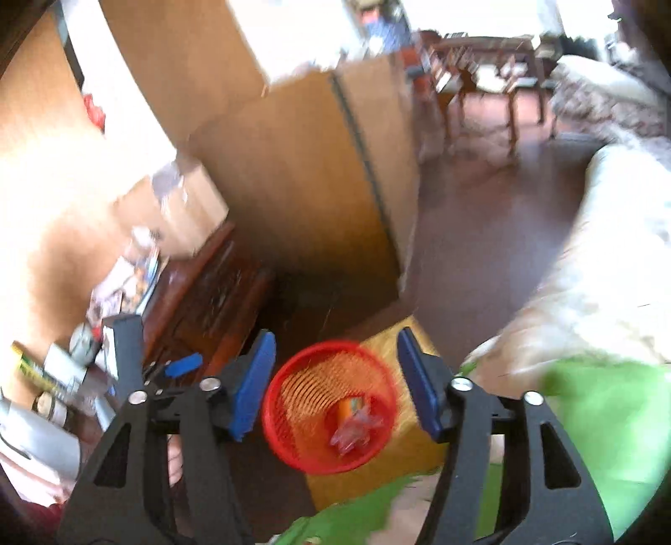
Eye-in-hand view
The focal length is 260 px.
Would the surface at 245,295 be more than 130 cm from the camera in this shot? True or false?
False
